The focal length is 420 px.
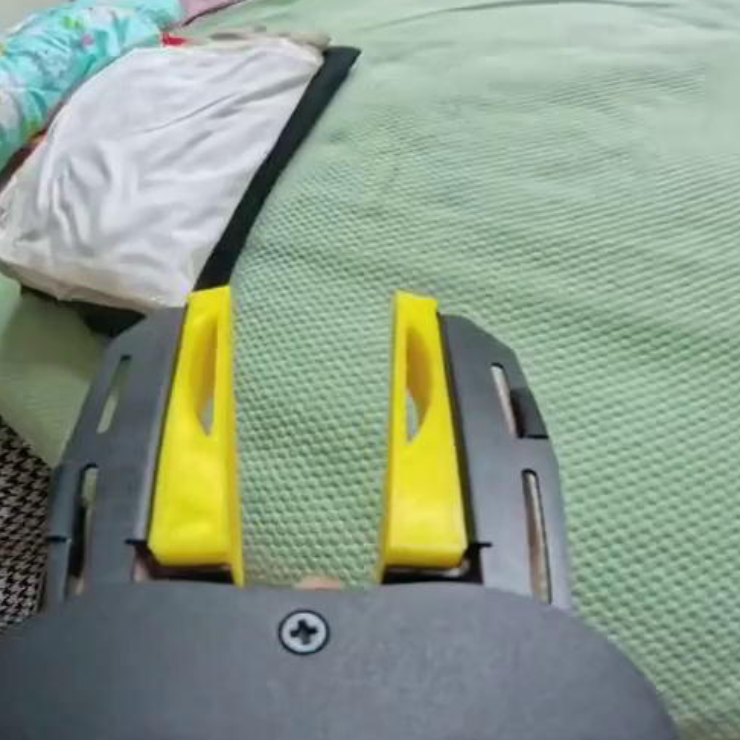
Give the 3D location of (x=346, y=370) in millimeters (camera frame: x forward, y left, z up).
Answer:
(250, 14, 0)

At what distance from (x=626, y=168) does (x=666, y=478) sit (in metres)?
0.212

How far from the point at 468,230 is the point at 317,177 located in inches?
5.51

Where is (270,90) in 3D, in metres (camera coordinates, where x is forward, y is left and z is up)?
(0.320, 0.086, 0.250)

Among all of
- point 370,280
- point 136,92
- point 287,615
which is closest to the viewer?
point 287,615

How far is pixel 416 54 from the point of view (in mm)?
380

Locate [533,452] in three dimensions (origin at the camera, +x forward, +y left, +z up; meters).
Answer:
(0.078, -0.031, -0.016)

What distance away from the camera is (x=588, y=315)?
23.1 cm

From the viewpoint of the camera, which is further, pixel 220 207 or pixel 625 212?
pixel 220 207

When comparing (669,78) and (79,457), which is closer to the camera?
(79,457)

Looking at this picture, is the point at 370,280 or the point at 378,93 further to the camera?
the point at 378,93

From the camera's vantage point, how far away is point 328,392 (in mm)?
246

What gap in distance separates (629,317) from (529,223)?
0.091 meters

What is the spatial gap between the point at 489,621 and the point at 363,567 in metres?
0.169

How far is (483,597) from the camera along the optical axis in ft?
0.178

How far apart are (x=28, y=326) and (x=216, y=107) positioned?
0.300 metres

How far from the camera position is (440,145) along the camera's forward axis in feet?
1.019

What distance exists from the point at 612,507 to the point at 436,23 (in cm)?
53.5

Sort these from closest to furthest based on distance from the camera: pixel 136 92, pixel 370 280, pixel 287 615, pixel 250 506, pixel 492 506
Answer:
pixel 287 615 < pixel 492 506 < pixel 250 506 < pixel 370 280 < pixel 136 92

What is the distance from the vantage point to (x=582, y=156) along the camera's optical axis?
0.890 feet

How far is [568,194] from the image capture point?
0.263 m

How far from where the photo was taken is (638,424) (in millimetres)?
200

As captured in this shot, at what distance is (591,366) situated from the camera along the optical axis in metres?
0.220
